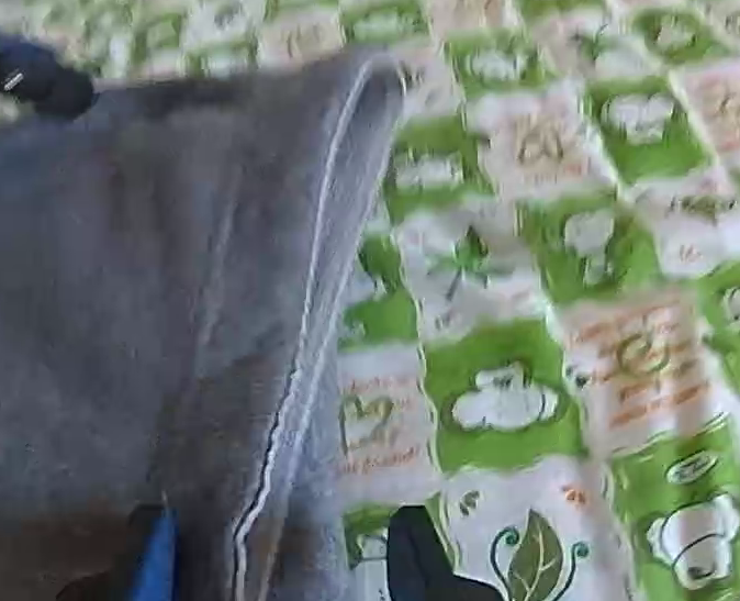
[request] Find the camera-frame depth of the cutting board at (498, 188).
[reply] I can't spot any cutting board.
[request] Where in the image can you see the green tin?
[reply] I don't see any green tin in this image.
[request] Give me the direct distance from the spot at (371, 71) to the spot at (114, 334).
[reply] around 10.3 centimeters
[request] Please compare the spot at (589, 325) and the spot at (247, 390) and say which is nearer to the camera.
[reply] the spot at (247, 390)
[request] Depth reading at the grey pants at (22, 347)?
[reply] around 16.5 centimeters
